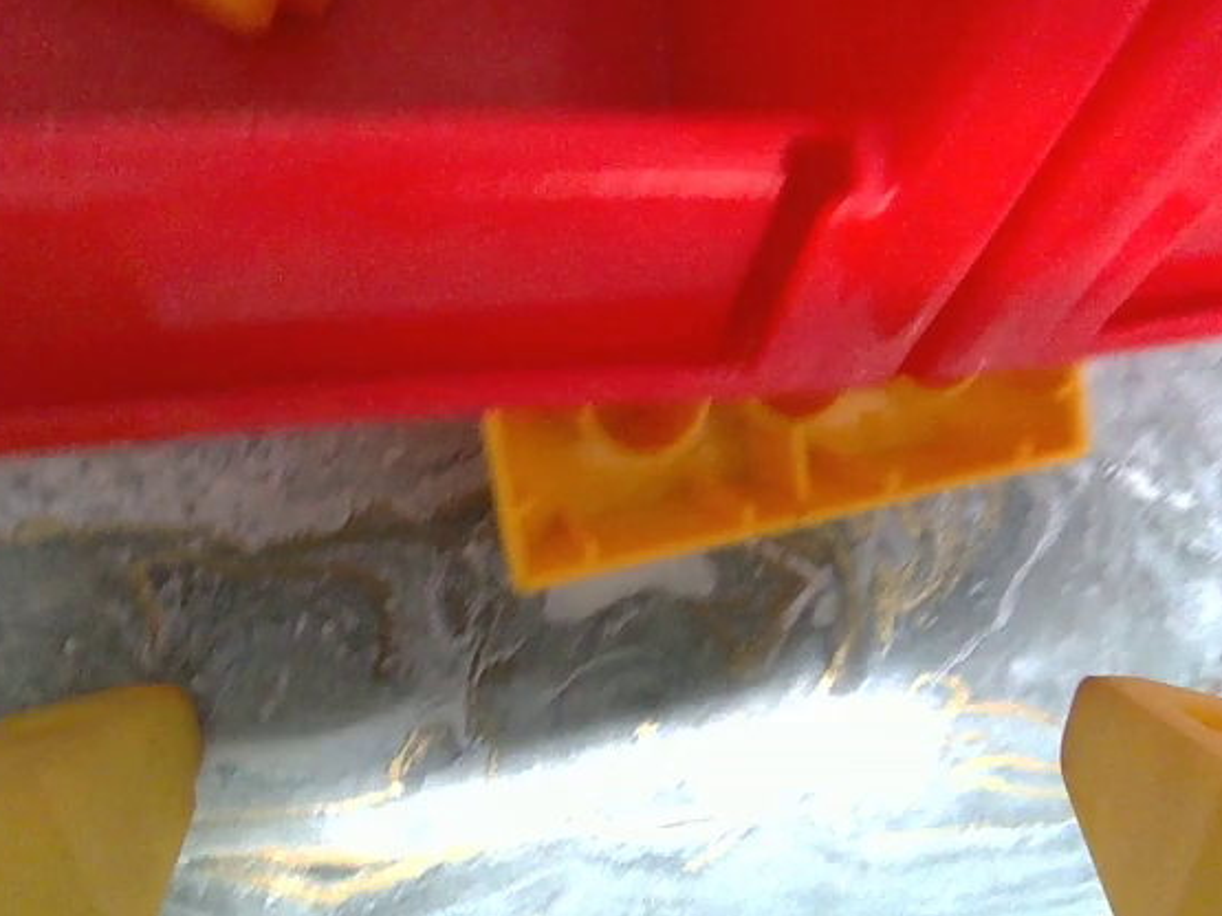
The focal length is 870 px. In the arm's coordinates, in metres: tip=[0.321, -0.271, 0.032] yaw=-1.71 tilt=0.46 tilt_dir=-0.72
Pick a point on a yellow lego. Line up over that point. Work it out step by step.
Yellow lego: at (606, 487)
Going straight down, the gripper lands at: (595, 681)
Error right in the image ≈ -0.004 m
Error up in the image ≈ 0.028 m
Image right, in the arm's axes = (cos(yaw), sin(yaw)) = (cos(-1.71), sin(-1.71)) = (-0.139, -0.990)
Image up, in the arm's axes = (-sin(yaw), cos(yaw)) = (0.990, -0.139)
Move = error right × image right + error up × image up = -0.004 × (-0.139, -0.990) + 0.028 × (0.990, -0.139) = (0.028, 0.000) m
Target = tip + move = (0.321, -0.271) + (0.028, 0.000) = (0.349, -0.271) m
Length of the move = √(0.028² + 0.000²) = 0.028 m
Already lined up (within 0.02 m)? 0.028 ≥ 0.02, so no
